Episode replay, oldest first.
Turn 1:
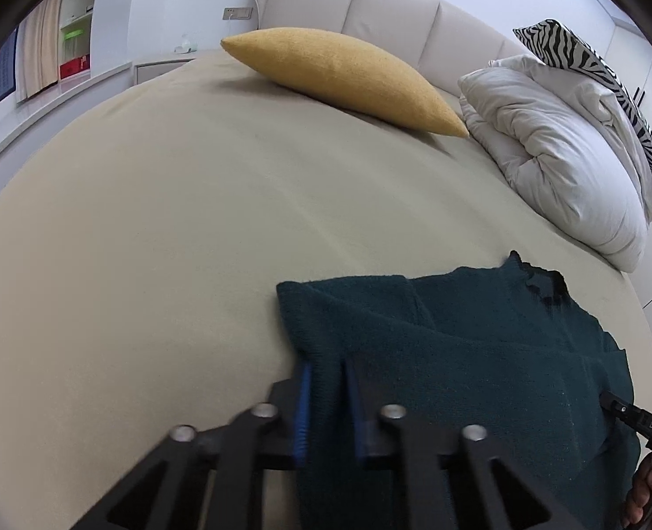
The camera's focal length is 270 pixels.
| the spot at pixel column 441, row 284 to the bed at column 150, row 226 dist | 0.194 meters |
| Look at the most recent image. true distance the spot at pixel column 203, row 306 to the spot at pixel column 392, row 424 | 0.102 meters |
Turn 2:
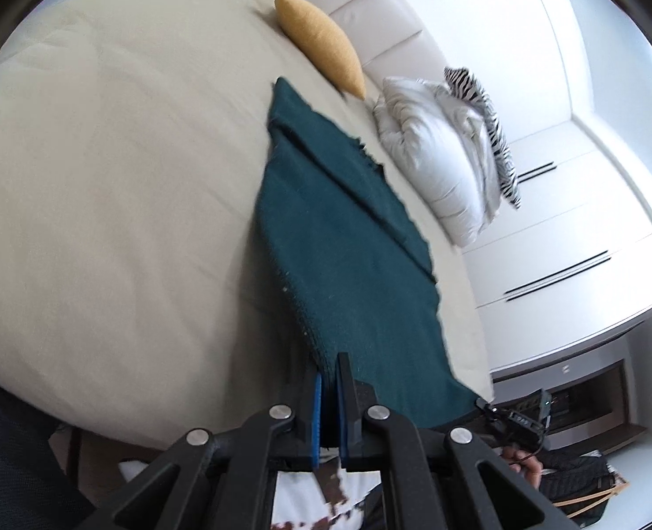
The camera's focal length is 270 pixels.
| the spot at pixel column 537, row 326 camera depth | 1.276 meters |
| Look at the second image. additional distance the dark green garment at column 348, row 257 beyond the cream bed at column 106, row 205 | 0.188 meters |
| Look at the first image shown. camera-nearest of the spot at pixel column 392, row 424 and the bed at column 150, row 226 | the spot at pixel column 392, row 424 |
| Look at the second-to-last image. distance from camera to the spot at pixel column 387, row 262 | 0.176 meters |
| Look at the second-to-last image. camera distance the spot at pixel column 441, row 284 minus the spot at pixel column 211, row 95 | -0.149 meters |
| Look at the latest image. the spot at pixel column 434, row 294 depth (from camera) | 0.526 meters |
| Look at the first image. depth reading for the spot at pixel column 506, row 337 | 0.156 meters |
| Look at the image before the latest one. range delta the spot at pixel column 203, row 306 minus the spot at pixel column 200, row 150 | -0.089 meters |
